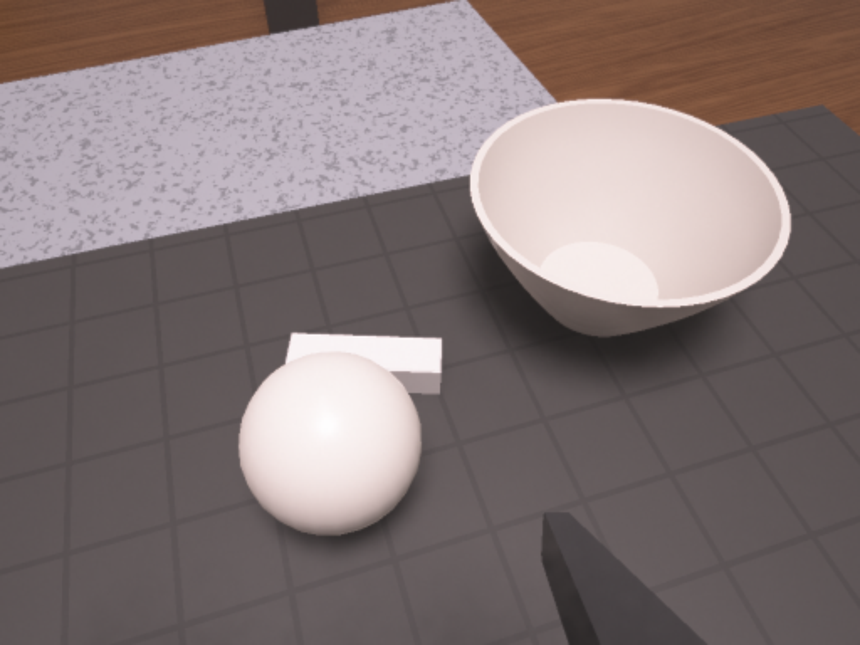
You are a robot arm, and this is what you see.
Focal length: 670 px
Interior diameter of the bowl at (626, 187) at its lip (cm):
12.7
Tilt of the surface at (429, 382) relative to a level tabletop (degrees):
90
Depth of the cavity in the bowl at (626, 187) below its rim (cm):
6.1
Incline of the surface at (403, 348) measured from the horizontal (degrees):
0
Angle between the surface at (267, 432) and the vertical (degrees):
51
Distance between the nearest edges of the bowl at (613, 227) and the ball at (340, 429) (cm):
6.5
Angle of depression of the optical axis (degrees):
51
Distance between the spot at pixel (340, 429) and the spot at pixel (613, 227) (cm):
20.0
